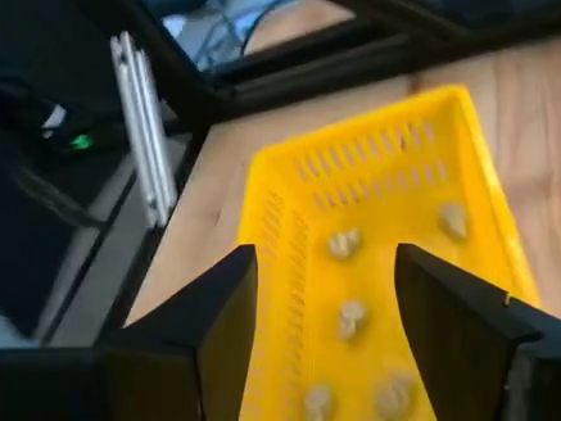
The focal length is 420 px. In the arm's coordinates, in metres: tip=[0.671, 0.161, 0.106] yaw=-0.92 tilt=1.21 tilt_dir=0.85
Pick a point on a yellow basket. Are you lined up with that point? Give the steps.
Yellow basket: pixel (366, 175)
Where the gripper would land if it went straight down: (429, 389)
Gap right in the image: about -0.003 m
Gap up in the image: about 0.104 m
Image right, in the arm's axes = (cos(yaw), sin(yaw)) = (cos(-0.92), sin(-0.92)) = (0.606, -0.796)
Image up, in the arm's axes = (-sin(yaw), cos(yaw)) = (0.796, 0.606)
Move = gap right * image right + gap up * image up = -0.003 * (0.606, -0.796) + 0.104 * (0.796, 0.606) = (0.081, 0.065) m
Goal = tip + move = (0.671, 0.161) + (0.081, 0.065) = (0.752, 0.226) m
Length of the move = sqrt(0.081^2 + 0.065^2) = 0.104 m
Lined up (within 0.02 m)? 0.104 >= 0.02, so no
